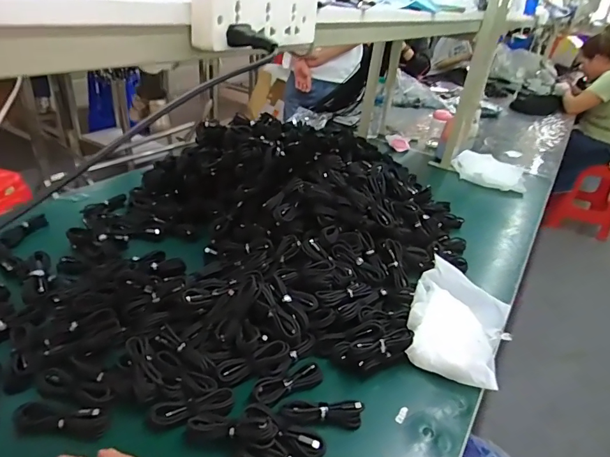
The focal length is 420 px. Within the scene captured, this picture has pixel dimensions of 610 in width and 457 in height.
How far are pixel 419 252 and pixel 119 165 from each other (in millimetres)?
2374

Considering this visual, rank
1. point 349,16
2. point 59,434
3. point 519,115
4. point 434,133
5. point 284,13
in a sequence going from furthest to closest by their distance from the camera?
1. point 519,115
2. point 434,133
3. point 349,16
4. point 59,434
5. point 284,13

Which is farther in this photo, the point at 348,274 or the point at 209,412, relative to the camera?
the point at 348,274

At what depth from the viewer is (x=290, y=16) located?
0.440 m

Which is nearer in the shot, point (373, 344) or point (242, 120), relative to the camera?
point (373, 344)

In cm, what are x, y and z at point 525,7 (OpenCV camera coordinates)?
(88.7, -88.7, 168.1)

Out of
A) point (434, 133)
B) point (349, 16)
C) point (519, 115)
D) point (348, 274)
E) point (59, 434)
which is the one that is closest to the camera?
point (59, 434)

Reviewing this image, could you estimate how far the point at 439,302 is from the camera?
0.761 metres

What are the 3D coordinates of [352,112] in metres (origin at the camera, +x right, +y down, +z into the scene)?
(0.209, -0.513, 1.839)

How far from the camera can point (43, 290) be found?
2.299 ft

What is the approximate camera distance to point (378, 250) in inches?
33.01

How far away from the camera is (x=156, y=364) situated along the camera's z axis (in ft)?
1.946

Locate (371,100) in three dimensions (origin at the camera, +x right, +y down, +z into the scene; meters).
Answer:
(0.242, -0.469, 1.532)

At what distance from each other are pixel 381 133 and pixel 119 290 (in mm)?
1270

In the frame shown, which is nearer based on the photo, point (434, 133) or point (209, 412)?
point (209, 412)

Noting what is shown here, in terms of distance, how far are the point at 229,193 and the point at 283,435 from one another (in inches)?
21.50

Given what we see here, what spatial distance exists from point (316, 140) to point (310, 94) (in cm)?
113.8

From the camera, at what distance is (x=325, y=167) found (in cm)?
88.3

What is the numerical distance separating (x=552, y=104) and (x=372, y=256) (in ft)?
6.016

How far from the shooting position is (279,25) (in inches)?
17.03

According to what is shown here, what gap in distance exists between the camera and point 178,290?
67.5 cm

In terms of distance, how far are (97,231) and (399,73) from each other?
5.799 feet

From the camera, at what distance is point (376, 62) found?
1.439 m
